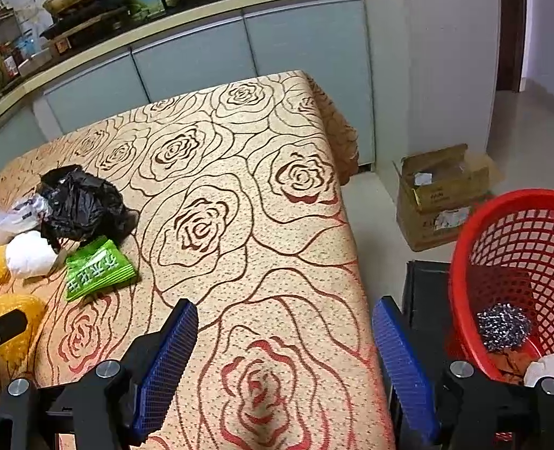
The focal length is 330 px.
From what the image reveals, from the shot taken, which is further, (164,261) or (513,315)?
(513,315)

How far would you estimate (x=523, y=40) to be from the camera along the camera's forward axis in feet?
4.668

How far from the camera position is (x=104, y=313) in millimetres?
213

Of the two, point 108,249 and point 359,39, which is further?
point 359,39

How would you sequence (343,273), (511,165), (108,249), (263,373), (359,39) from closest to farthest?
1. (263,373)
2. (343,273)
3. (108,249)
4. (359,39)
5. (511,165)

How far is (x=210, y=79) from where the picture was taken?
0.959m

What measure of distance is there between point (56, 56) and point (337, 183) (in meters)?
1.553

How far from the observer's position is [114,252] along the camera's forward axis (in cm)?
22.4

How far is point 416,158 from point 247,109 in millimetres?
716

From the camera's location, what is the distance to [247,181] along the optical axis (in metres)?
0.288

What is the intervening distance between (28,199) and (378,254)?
96.0 centimetres

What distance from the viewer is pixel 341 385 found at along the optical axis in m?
0.151

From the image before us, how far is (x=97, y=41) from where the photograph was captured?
86.6 cm

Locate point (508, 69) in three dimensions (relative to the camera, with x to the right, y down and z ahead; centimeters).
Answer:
(149.0, -100.8, 158.3)

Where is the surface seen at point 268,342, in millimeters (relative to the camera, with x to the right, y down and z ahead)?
(-5, 66, 177)

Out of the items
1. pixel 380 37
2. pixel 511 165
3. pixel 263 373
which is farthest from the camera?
pixel 511 165

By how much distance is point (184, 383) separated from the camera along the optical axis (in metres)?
0.167

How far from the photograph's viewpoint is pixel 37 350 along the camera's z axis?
196mm

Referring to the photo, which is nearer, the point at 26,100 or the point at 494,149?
the point at 26,100

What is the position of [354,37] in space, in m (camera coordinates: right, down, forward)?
(0.243, -0.598, 0.917)

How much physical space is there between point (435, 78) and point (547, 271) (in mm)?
705

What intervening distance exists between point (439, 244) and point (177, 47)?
40.63 inches

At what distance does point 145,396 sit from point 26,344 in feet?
0.712
